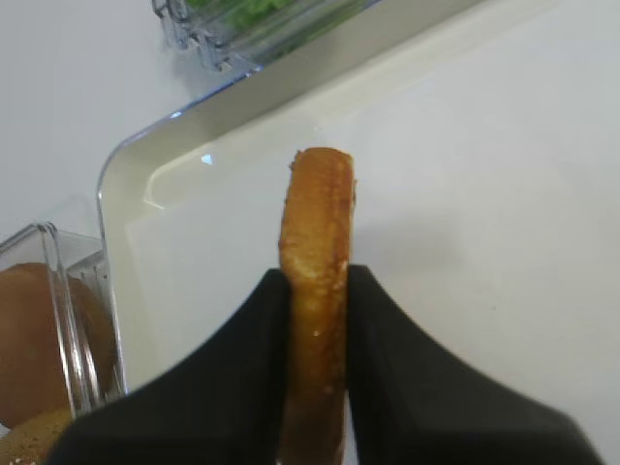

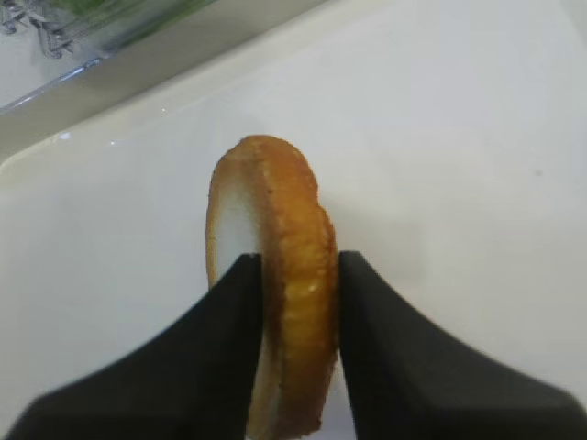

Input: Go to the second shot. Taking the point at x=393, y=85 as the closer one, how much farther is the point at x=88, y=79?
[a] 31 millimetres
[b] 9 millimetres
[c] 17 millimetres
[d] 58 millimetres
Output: [a]
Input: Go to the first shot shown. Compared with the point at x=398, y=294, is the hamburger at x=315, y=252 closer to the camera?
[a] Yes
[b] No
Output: [a]
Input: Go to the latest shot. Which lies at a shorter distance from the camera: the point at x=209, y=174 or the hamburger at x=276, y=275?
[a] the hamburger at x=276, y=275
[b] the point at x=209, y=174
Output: [a]
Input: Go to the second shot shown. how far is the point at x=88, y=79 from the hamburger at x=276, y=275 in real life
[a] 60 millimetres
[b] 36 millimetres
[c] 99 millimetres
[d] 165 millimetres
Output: [d]
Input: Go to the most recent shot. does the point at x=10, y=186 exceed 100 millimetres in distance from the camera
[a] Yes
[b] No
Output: [a]
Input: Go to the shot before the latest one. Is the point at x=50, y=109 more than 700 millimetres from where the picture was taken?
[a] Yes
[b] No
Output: [b]
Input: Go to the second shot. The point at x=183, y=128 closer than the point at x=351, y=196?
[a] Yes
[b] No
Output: [b]
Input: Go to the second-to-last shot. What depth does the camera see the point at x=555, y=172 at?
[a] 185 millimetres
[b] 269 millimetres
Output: [a]
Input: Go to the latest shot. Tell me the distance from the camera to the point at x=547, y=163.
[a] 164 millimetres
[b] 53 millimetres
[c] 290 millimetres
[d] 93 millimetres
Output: [a]
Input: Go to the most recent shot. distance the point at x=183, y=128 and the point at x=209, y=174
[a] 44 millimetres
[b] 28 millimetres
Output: [b]
